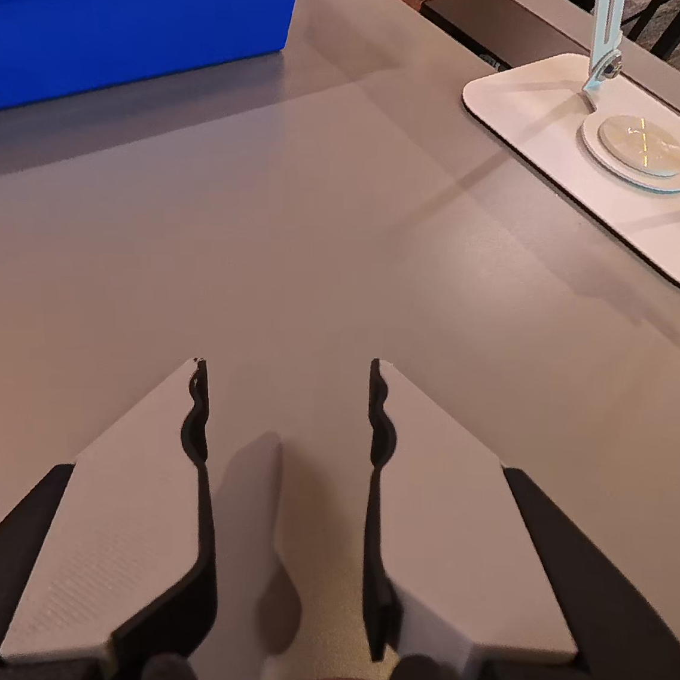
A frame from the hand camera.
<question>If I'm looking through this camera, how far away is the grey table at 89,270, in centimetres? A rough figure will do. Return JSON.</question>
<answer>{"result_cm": 22}</answer>
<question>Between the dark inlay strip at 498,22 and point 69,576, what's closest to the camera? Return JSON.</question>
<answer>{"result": "point 69,576"}</answer>
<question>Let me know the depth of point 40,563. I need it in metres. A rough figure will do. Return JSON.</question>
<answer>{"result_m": 0.06}</answer>
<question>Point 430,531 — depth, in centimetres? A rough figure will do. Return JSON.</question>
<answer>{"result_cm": 8}</answer>
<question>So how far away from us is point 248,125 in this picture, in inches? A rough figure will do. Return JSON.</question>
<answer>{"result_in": 12}</answer>
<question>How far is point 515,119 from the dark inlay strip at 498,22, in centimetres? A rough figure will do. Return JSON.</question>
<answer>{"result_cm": 15}</answer>
